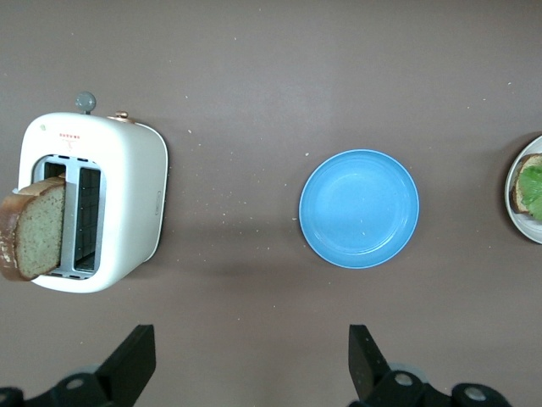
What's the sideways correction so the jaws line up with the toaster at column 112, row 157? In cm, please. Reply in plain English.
In the left-right direction, the toaster at column 112, row 157 is displaced from the claw by 18.1 cm to the left.
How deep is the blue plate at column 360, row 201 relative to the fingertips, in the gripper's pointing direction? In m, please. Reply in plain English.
Looking down the gripper's axis, the fingertips are behind the blue plate at column 360, row 201 by 0.394 m.
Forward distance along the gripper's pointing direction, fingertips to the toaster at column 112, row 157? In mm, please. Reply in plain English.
Counting only the direction the gripper points, the toaster at column 112, row 157 is ahead of the jaw tips by 230 mm.
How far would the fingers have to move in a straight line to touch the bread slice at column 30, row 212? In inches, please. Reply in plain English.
The gap between the jaw tips and the bread slice at column 30, row 212 is about 12.0 in.
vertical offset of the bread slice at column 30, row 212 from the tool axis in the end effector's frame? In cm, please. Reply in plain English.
The gripper's vertical error to the bread slice at column 30, row 212, expressed in its own frame, is 4.1 cm up.
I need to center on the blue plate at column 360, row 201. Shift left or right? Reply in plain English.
In this image, the blue plate at column 360, row 201 sits on the gripper's right.
